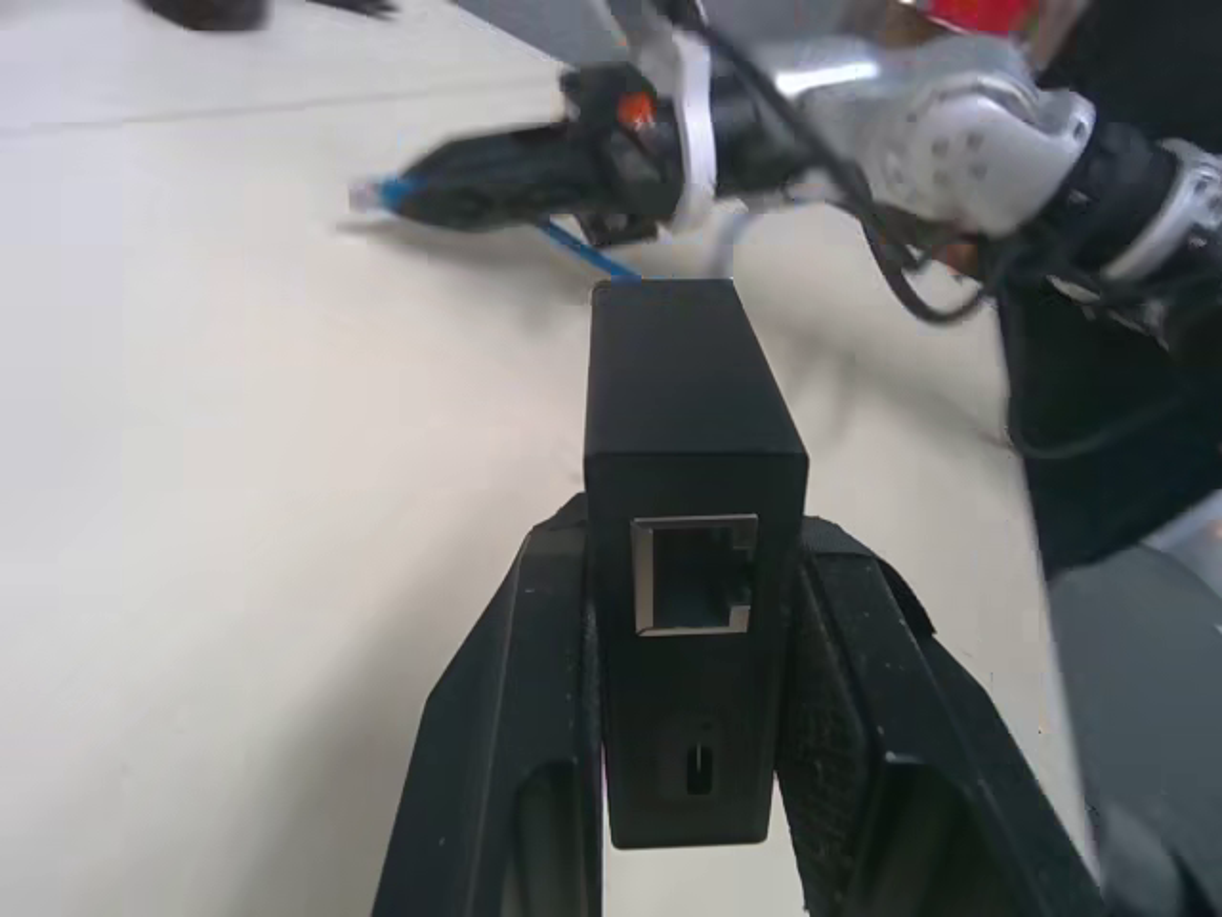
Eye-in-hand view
The span of the small black box from edge to edge is 19 millimeters.
The true length of the small black box, not its pixel size, is 76 millimeters.
The photo places the small black box at a depth of 69 millimeters.
